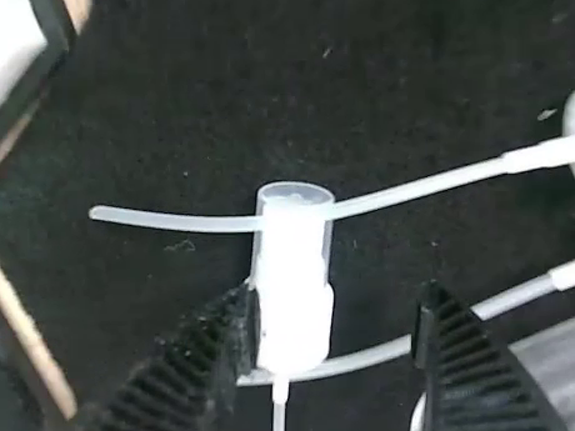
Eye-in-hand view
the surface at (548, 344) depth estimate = 15.4 cm.
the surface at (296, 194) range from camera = 13.7 cm.
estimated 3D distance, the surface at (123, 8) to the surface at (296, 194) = 5.5 cm.
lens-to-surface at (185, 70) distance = 12.8 cm.
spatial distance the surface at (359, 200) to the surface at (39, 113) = 7.7 cm.
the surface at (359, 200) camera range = 13.9 cm.
